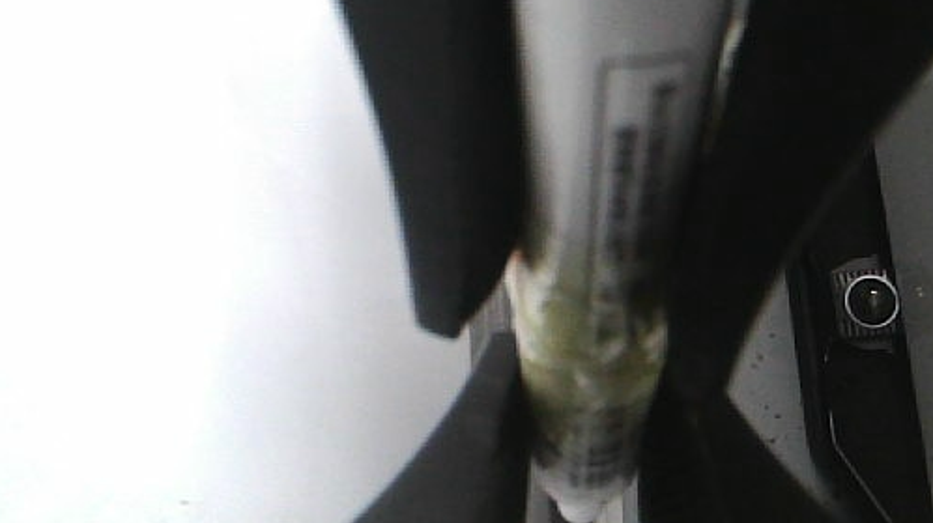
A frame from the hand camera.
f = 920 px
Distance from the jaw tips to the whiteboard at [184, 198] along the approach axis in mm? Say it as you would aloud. one hundred millimetres
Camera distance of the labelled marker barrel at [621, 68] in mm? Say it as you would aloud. sixty-two millimetres
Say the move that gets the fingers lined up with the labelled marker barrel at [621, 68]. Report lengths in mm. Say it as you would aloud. right two millimetres / up fifty-five millimetres
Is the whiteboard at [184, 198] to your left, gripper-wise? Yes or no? yes
